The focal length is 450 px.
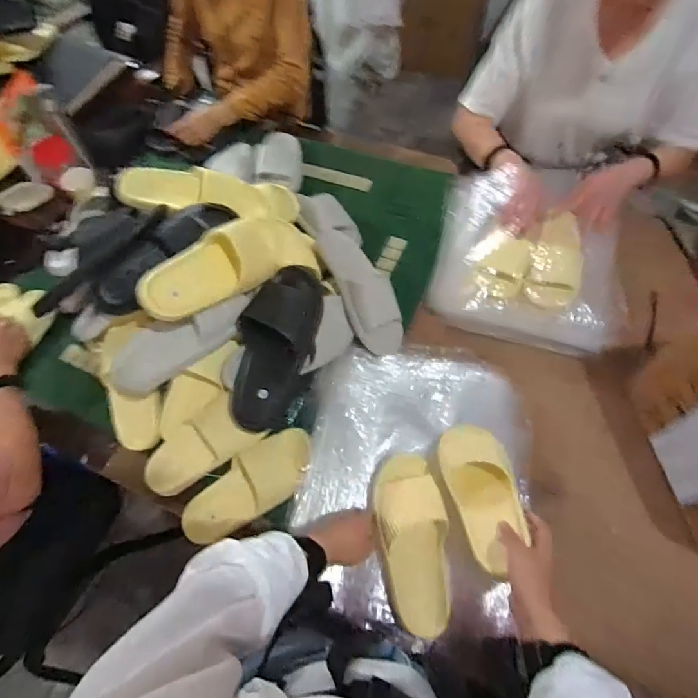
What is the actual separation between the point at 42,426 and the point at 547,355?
3.048 feet

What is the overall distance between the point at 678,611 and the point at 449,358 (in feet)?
1.564

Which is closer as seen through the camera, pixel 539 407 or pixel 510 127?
pixel 539 407

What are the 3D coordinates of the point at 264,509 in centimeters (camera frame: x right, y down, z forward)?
(-13.5, 25.5, 72.5)

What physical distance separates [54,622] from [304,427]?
0.649 meters

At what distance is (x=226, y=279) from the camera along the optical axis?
69.4 centimetres

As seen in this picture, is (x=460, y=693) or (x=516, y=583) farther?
(x=460, y=693)

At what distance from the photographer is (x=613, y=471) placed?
731 millimetres

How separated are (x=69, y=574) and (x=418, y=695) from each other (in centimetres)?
81.2

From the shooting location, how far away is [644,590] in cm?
68.2

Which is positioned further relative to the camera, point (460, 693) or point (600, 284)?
point (600, 284)

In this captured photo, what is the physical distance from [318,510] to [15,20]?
1.327 meters

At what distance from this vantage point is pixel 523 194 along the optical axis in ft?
2.982

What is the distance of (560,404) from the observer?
811mm

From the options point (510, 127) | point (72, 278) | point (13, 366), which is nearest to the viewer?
point (72, 278)

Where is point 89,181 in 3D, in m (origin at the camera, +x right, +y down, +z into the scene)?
(-0.615, -0.398, 1.049)

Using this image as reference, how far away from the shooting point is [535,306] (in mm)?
841

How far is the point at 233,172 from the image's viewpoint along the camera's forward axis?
0.992 metres

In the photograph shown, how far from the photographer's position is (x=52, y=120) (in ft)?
3.263

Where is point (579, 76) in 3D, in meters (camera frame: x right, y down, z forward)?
(0.441, -0.523, 0.859)

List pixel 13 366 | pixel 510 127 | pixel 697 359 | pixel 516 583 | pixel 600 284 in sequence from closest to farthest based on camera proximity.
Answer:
pixel 516 583 → pixel 697 359 → pixel 13 366 → pixel 600 284 → pixel 510 127

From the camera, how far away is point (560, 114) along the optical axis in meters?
0.915

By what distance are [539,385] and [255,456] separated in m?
0.522
